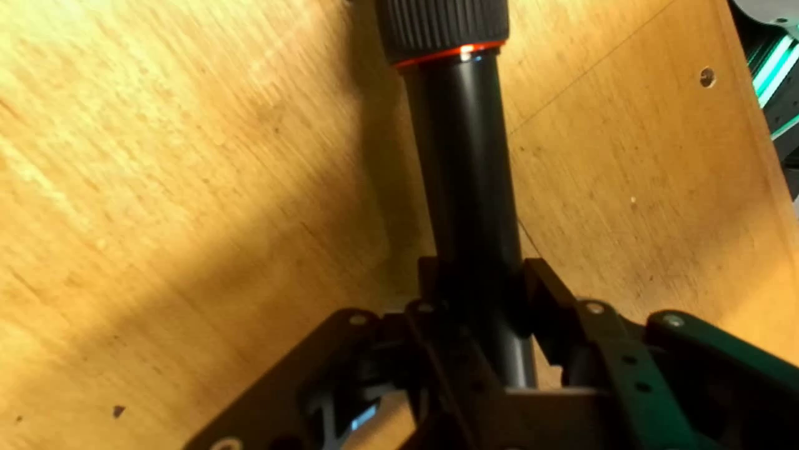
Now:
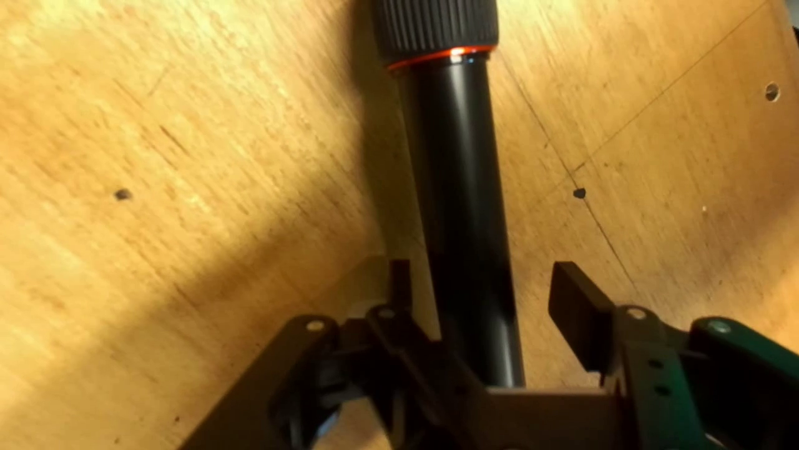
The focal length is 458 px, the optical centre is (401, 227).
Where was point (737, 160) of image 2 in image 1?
[669, 149]
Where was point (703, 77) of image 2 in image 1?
[631, 57]
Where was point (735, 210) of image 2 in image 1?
[667, 202]
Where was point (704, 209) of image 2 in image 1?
[633, 200]
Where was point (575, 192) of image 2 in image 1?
hidden
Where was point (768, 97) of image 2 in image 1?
[702, 83]
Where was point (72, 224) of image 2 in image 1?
out of view
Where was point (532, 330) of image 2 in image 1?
hidden
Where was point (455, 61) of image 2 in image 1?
moved
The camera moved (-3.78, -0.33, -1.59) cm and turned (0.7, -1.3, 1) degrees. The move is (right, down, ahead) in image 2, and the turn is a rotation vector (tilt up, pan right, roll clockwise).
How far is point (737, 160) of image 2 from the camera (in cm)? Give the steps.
Match in image 1: (669, 149)
Lens distortion: small
With the camera's turn undone = (669, 149) rotated by (-0.7, 1.3, -1) degrees = (681, 149)
Disparity in x = 681 - 737 = -56 px
Pixels from centre = 681 - 401 = 280 px
Depth = (focal length * move right - pixels from centre * move ahead) / disparity = (458 * (-3.78) - 280 * (-1.59)) / (-56) = (-1731.24 - (-445.2)) / (-56) = -1286.04 / (-56) = 23.0 cm
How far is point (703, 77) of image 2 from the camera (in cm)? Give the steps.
Match in image 1: (631, 57)
Lens distortion: small
With the camera's turn undone = (631, 57) rotated by (-0.7, 1.3, -1) degrees = (640, 57)
Disparity in x = 640 - 703 = -63 px
Pixels from centre = 640 - 401 = 239 px
Depth = (focal length * move right - pixels from centre * move ahead) / disparity = (458 * (-3.78) - 239 * (-1.59)) / (-63) = (-1731.24 - (-380.01)) / (-63) = -1351.23 / (-63) = 21.4 cm
